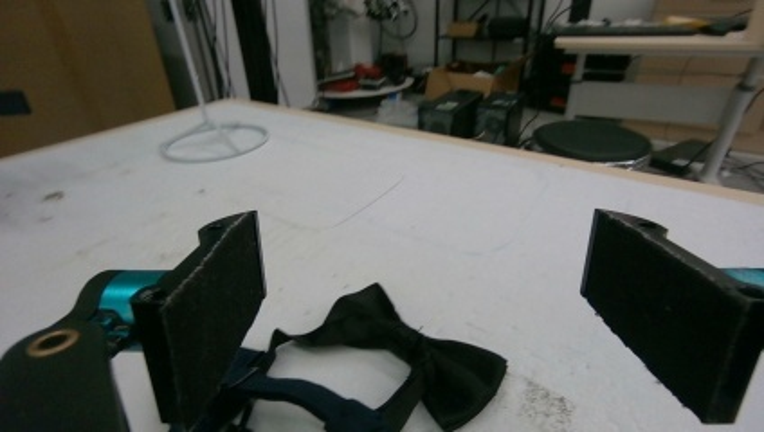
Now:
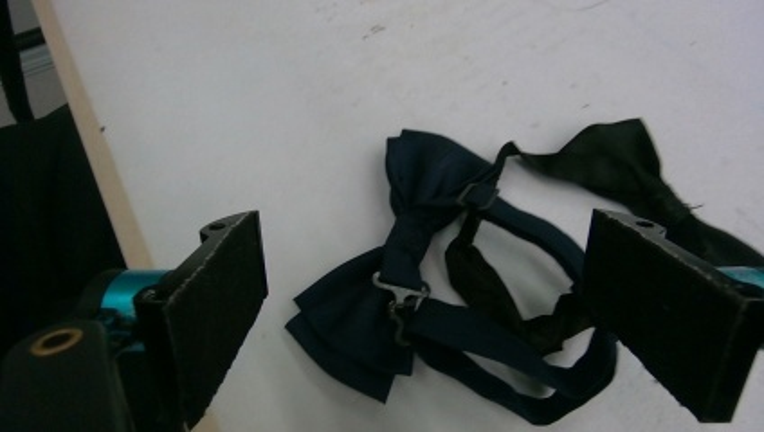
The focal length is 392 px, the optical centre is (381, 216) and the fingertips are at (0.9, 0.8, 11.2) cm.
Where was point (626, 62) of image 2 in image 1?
[370, 250]
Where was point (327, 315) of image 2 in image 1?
out of view
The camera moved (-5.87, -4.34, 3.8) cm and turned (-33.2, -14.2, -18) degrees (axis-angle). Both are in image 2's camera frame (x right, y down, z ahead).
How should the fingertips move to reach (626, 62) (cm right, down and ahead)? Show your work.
Match in image 1: (370, 250)
Lens distortion: small
With the camera's turn undone = (370, 250) rotated by (33.2, 14.2, 18) degrees = (504, 18)
Parallax in x = 504 - 626 = -122 px
Pixels from centre = 504 - 381 = 123 px
Depth = (focal length × move right - pixels from centre × move ahead) / parallax = (392 × (-5.87) - 123 × 3.8) / (-122) = (-2301.04 - 467.4) / (-122) = -2768.44 / (-122) = 22.7 cm
Right of the camera = (x - centre x) × depth / focal length = (626 - 381) × 22.7 / 392 = 14.2 cm
Down from the camera = (y - centre y) × depth / focal length = (62 - 216) × 22.7 / 392 = -8.9 cm
Offset = (right, down, depth) - fingertips = (14.2, -8.9, 22.7) - (0.9, 0.8, 11.2) = (13.3, -9.7, 11.5) cm
Would closing now pinch that exact spot? no
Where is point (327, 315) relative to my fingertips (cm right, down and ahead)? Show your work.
Match in image 1: out of view, so can't triangulate
Estimated depth ≈ 15.1 cm
Right of the camera = (x - centre x) × depth / focal length = (327 - 381) × 15.1 / 392 = -2.1 cm
Down from the camera = (y - centre y) × depth / focal length = (315 - 216) × 15.1 / 392 = 3.8 cm
Offset = (right, down, depth) - fingertips = (-2.1, 3.8, 15.1) - (0.9, 0.8, 11.2) = (-3.0, 3.0, 3.9) cm
Would closing now pinch that exact spot? no
